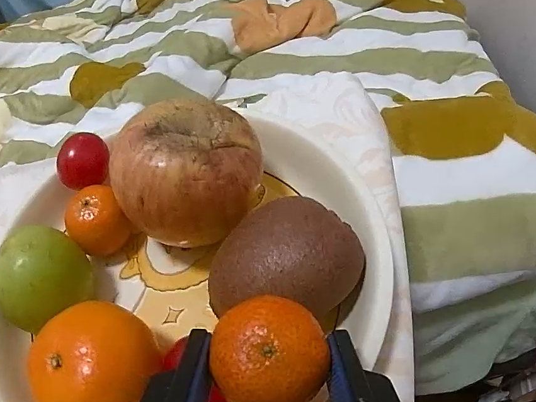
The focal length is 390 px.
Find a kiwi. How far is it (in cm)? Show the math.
Location: (291, 248)
Endpoints: (215, 255), (364, 259)
Size in the image = sqrt((364 - 215)^2 + (259 - 255)^2) = 149 px
Physical size: about 5.9 cm
Depth = focal length * physical size / size in the image = 390 * 5.9 / 149 = 15.4 cm
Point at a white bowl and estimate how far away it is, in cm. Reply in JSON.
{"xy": [316, 171], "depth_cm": 18.7}
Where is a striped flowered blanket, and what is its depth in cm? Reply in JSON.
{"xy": [498, 200], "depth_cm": 32.1}
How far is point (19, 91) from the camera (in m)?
0.676
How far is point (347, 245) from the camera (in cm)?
14.2
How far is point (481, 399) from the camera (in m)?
0.609
